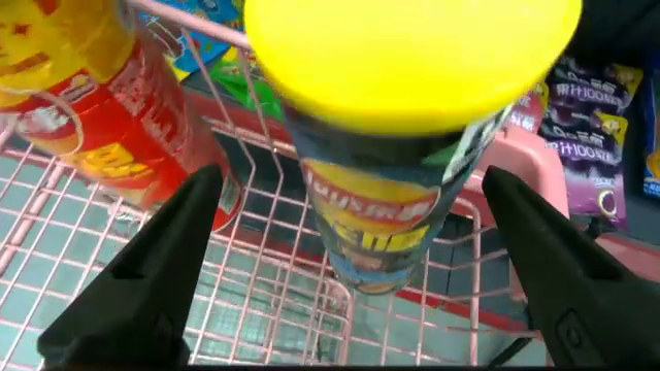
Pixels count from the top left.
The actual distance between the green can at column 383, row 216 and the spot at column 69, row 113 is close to 12.6 centimeters.
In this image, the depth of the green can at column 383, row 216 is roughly 10.7 centimeters.
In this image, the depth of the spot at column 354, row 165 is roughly 8.6 centimeters.
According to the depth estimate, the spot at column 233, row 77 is 40.6 centimeters from the camera.
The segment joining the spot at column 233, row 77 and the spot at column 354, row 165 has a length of 36.7 centimeters.
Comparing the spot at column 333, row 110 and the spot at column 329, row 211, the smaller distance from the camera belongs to the spot at column 333, row 110.
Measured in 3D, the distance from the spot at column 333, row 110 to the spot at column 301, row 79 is 1.0 centimeters.
